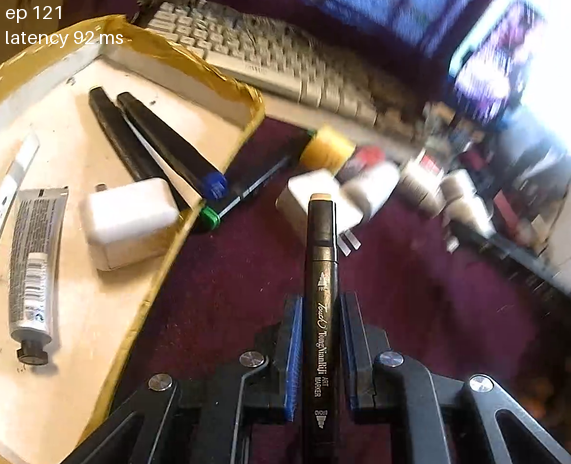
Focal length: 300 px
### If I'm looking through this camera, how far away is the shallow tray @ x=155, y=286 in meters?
~0.119 metres

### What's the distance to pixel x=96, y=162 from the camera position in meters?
~0.171 metres

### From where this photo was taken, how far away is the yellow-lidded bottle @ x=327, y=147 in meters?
~0.230 metres

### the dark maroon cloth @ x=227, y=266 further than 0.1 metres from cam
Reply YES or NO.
YES

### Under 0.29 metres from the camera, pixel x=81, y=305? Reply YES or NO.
YES

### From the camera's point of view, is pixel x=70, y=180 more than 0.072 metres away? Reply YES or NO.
YES

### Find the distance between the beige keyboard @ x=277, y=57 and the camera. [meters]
~0.291 metres

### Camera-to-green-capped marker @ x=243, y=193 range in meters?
~0.197 metres

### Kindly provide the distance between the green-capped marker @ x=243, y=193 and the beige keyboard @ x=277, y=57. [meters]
~0.193 metres

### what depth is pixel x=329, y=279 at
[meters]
~0.113 metres

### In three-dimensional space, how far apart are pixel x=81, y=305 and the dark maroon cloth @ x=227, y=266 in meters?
~0.091 metres

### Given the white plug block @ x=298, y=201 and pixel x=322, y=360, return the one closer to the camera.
Pixel x=322, y=360

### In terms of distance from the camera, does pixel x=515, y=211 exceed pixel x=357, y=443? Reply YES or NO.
YES

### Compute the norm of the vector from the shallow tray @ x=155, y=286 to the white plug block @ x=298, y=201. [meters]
~0.114 metres

